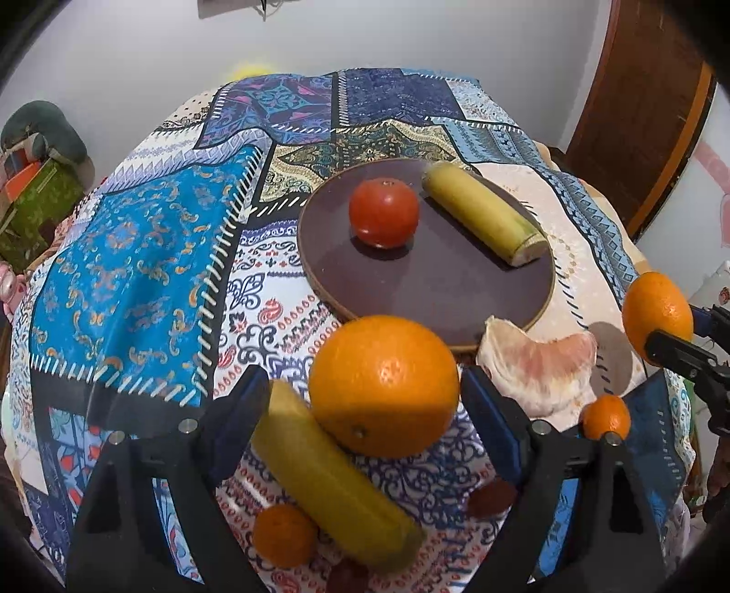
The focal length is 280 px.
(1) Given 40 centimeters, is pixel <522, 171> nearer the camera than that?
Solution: Yes
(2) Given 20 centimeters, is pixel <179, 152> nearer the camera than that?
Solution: No
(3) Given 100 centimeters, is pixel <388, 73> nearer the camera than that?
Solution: Yes
